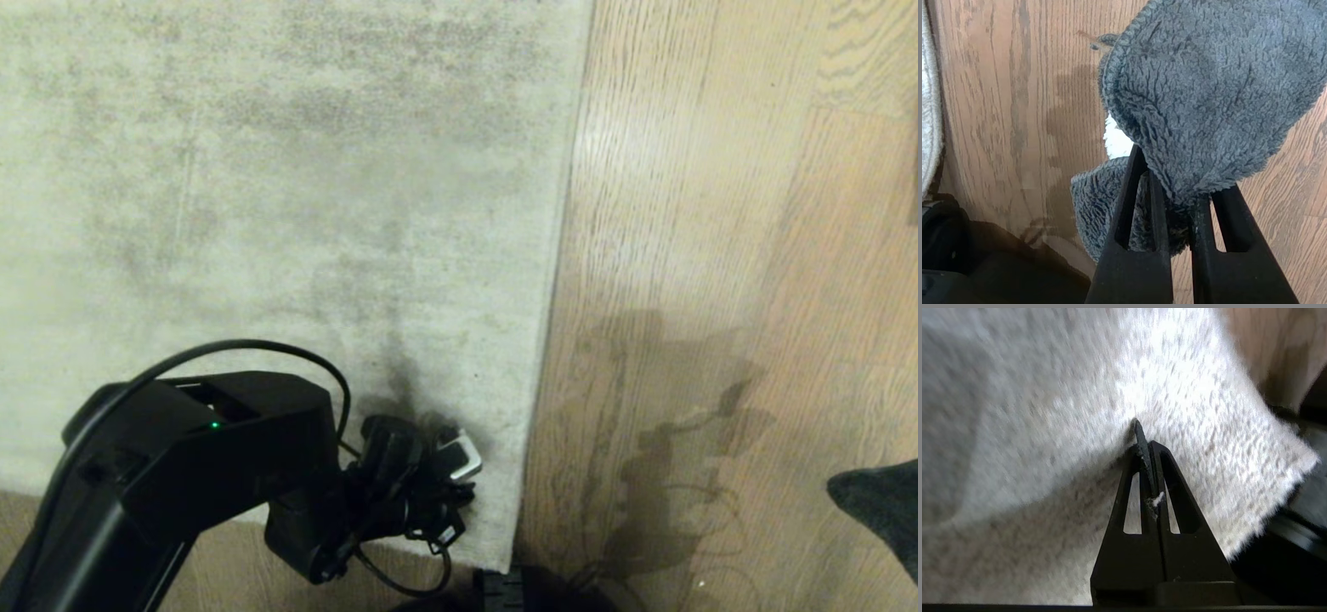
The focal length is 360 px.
1. Give the depth of pixel (x=1180, y=282) relative to the camera.
approximately 0.559 meters
2. how much further is pixel (x=986, y=218) than pixel (x=1060, y=27) from the cam
approximately 0.123 meters
3. Between pixel (x=1318, y=296) and pixel (x=956, y=44), what's closest to the camera?
pixel (x=956, y=44)
4. So how far away from us is pixel (x=980, y=194) in this picture?
approximately 0.532 meters
5. What's the distance from my viewpoint to pixel (x=1000, y=187)?
approximately 0.524 meters
